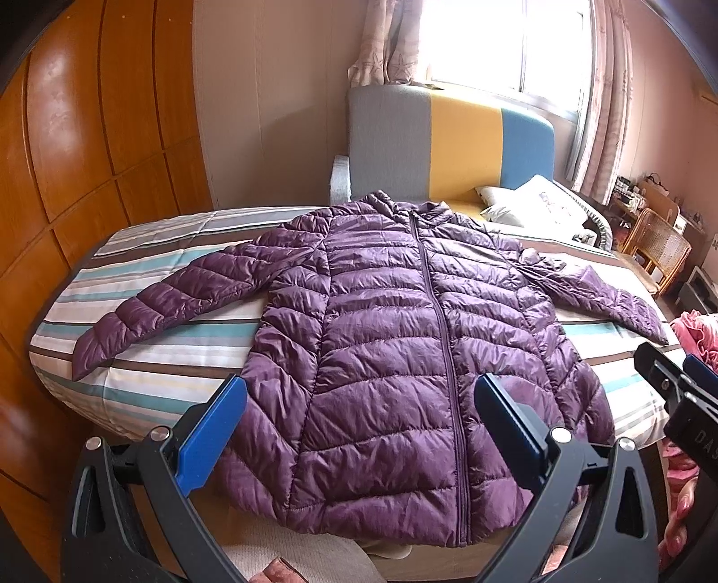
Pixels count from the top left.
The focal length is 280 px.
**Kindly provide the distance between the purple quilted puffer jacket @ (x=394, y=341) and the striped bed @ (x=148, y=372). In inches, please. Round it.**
approx 13 in

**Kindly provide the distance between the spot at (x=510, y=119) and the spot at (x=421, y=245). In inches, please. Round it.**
approx 45 in

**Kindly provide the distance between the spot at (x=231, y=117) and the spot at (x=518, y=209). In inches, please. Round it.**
approx 62 in

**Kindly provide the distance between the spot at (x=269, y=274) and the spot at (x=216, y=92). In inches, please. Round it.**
approx 60 in

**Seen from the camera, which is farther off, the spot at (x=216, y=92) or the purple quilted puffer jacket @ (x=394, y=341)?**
I think the spot at (x=216, y=92).

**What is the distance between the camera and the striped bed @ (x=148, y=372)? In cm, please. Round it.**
It's 28 cm away.

